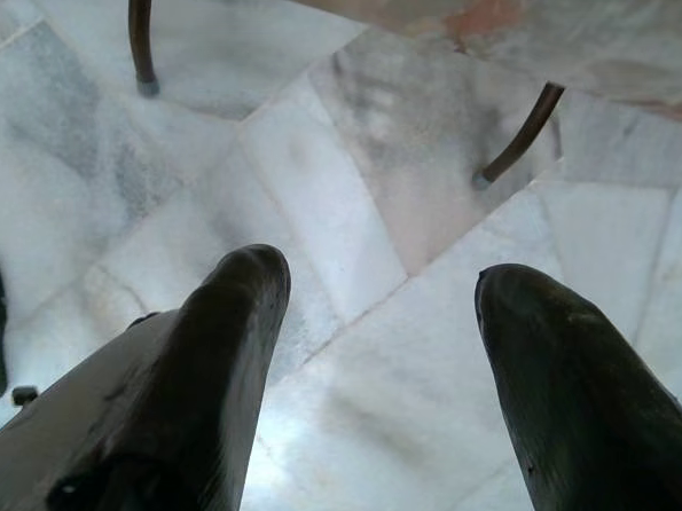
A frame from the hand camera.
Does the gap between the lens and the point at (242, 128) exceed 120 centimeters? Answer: No.
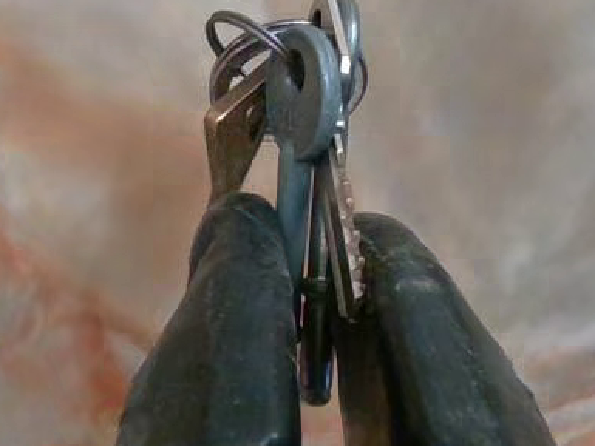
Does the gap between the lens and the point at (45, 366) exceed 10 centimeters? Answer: Yes.
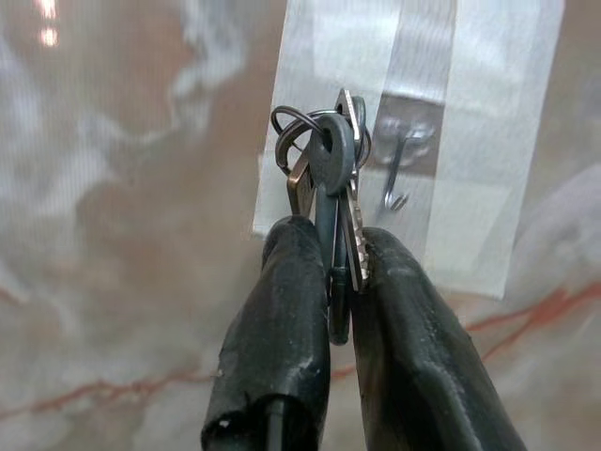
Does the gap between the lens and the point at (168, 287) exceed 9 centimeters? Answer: Yes.
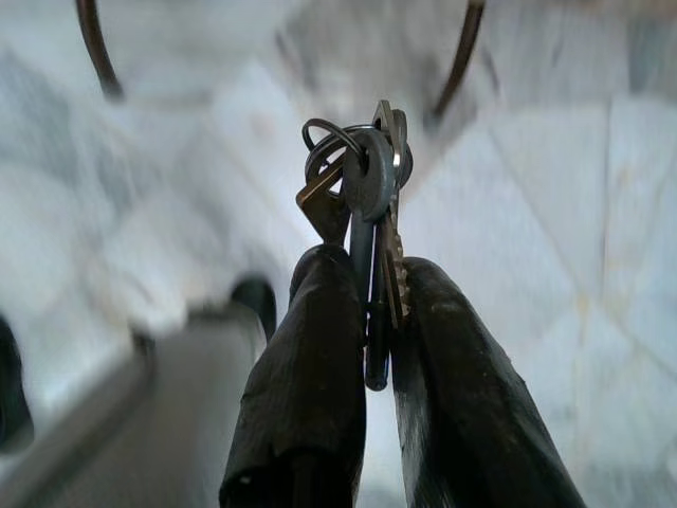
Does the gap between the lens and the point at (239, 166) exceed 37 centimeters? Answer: Yes.
